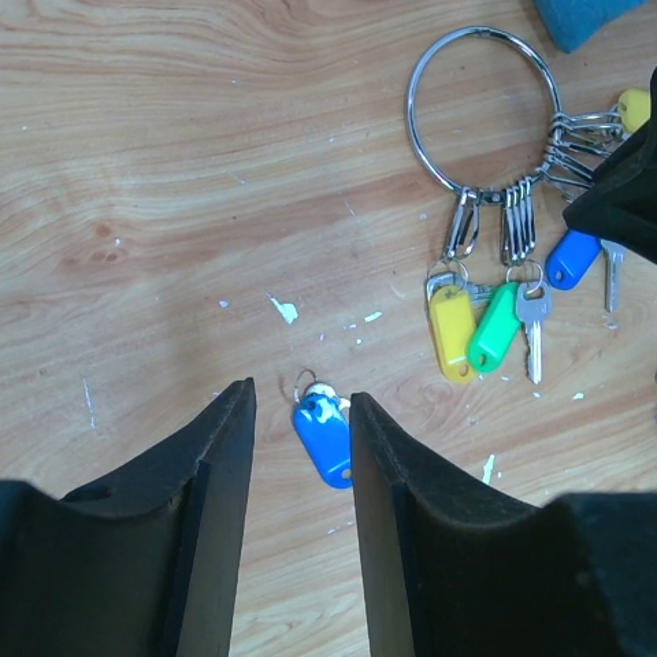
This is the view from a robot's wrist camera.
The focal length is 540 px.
Query: Is the robot's tool lined up with the blue key at <318, 418>, allowing 4 cm of error?
a: Yes
b: No
Result: b
Query: does the gripper need to shift left to line up with the green key at <498, 329>
a: Yes
b: No
Result: b
Query: Fingertips to the blue-tagged key at <576, 249>, what's the distance?
a: 41.4 cm
b: 19.9 cm
Result: b
Query: Could you estimate how far the blue key at <318, 418> is from the camera?
a: 24.6 cm
b: 53.7 cm
Result: a
